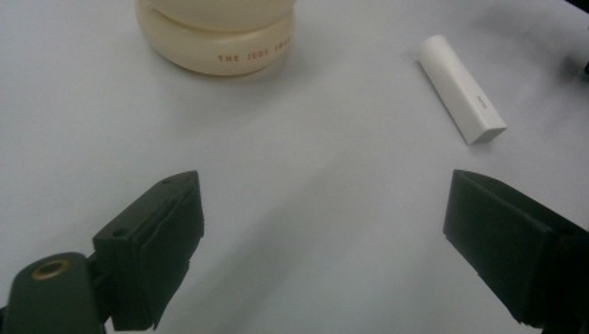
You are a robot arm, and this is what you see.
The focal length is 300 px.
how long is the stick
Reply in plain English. I'd guess 9.0 centimetres.
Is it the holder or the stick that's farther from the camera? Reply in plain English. The stick sits farther back.
